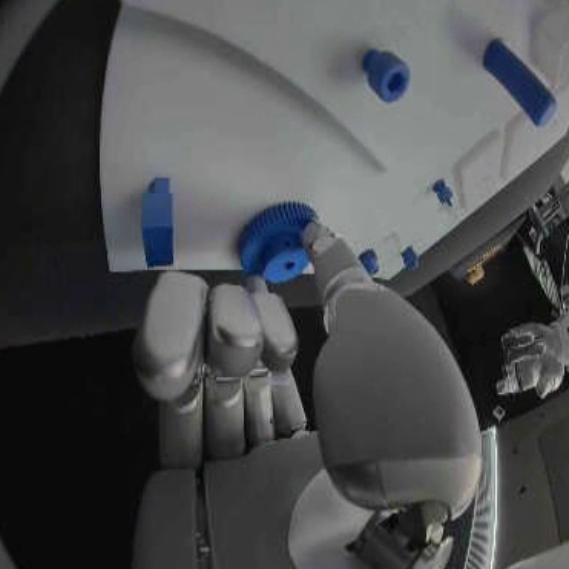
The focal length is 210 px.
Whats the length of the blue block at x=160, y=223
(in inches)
1.2in
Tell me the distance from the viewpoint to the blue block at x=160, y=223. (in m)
0.063m
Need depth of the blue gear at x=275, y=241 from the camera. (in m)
0.120m
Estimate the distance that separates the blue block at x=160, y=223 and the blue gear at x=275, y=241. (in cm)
6.8cm
